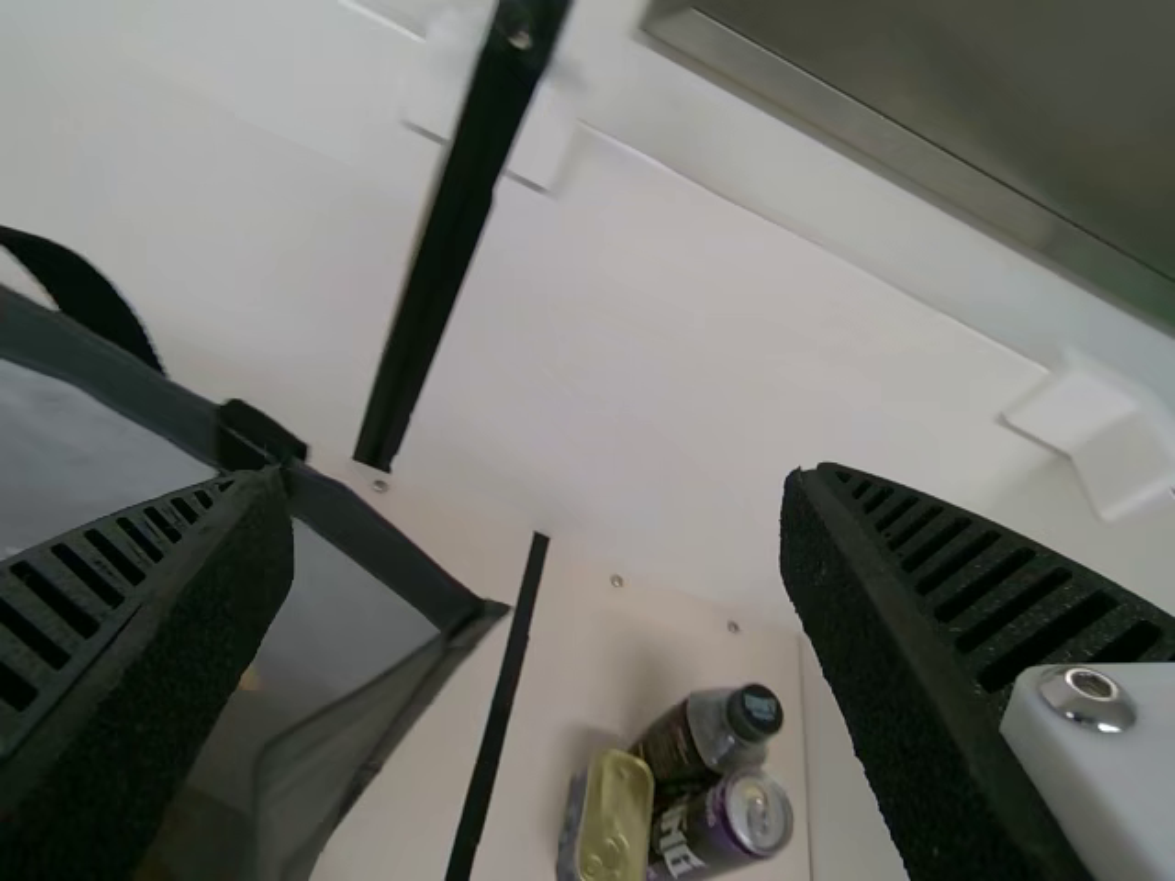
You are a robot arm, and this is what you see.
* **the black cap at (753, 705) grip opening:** 0.039 m
